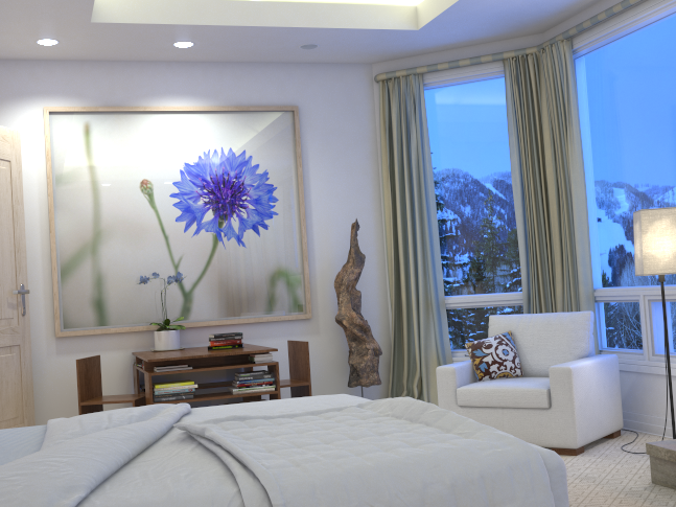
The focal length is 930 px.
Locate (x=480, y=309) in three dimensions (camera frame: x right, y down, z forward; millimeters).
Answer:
(956, 380, 6248)

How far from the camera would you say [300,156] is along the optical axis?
6.35 m

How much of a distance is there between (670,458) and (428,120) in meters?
3.27

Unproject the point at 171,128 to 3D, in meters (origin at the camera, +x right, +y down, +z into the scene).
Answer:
(-1.10, -0.83, 6.10)

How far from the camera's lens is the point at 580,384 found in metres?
4.76

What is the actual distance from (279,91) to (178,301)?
1598mm

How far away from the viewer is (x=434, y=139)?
646cm

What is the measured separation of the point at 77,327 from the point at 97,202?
811 millimetres

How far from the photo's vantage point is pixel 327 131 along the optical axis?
21.2 ft

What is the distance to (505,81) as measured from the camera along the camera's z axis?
20.1 feet

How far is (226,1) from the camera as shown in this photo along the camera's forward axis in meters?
5.42

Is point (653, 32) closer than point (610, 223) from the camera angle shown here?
Yes

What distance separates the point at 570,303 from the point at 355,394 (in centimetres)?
160

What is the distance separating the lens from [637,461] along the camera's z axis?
446 centimetres

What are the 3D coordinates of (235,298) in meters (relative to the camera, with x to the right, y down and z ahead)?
(-0.68, 0.30, 6.17)

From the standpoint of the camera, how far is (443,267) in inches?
253

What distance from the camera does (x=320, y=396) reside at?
3.55 metres

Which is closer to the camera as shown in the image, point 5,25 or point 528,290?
point 5,25

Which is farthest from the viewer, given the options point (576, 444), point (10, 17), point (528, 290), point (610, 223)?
point (528, 290)

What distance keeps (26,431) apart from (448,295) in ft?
12.3

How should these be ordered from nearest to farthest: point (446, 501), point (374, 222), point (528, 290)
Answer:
point (446, 501), point (528, 290), point (374, 222)

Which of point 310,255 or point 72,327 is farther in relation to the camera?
point 310,255

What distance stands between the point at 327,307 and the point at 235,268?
700 mm
